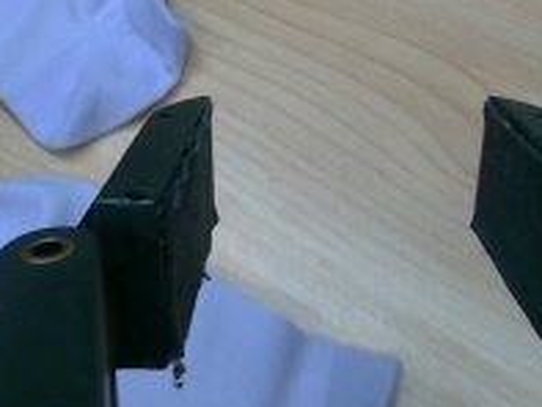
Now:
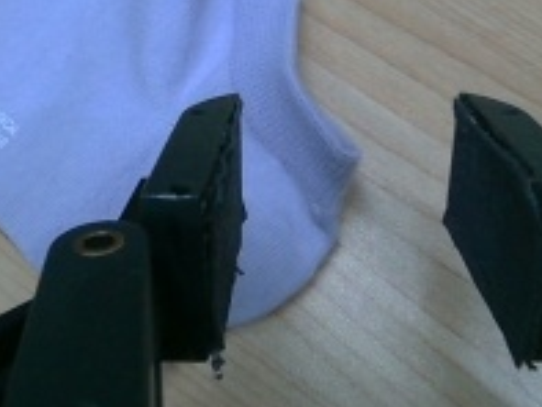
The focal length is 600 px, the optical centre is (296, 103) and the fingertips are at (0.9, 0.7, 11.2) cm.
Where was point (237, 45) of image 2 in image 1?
out of view
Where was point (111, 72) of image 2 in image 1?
[57, 10]
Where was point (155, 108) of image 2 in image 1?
[81, 24]
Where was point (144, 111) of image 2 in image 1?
[75, 26]
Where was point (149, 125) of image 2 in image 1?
[77, 32]
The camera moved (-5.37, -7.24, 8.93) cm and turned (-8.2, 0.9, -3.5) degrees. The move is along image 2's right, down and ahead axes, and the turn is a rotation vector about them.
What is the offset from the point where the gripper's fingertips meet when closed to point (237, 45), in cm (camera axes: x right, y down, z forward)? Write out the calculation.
Match in image 1: out of view, so can't triangulate
Estimated depth ≈ 14.9 cm
Right of the camera = (x − centre x) × depth / focal length = (237 − 296) × 14.9 / 600 = -1.5 cm
Down from the camera = (y − centre y) × depth / focal length = (45 − 103) × 14.9 / 600 = -1.4 cm
From the fingertips = (right, down, depth) − fingertips = (-1.5, -1.4, 14.9) − (0.9, 0.7, 11.2) = (-2.4, -2.1, 3.7) cm
Between the fingers? no
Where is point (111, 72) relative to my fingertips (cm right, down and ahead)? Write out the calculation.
Match in image 1: (57, 10)
Lens distortion: small
With the camera's turn undone = (57, 10) rotated by (8.2, -0.9, 3.5) degrees = (46, -97)
Parallax in y = -97 − 72 = -169 px
Pixels from centre = -97 − 103 = -200 px
Depth = (focal length × move down − pixels from centre × move ahead) / parallax = (600 × (-7.24) − (-200) × 8.93) / (-169) = (-4344 − (-1786)) / (-169) = -2558 / (-169) = 15.1 cm
Right of the camera = (x − centre x) × depth / focal length = (111 − 296) × 15.1 / 600 = -4.7 cm
Down from the camera = (y − centre y) × depth / focal length = (72 − 103) × 15.1 / 600 = -0.8 cm
From the fingertips = (right, down, depth) − fingertips = (-4.7, -0.8, 15.1) − (0.9, 0.7, 11.2) = (-5.6, -1.5, 3.9) cm
Between the fingers? no
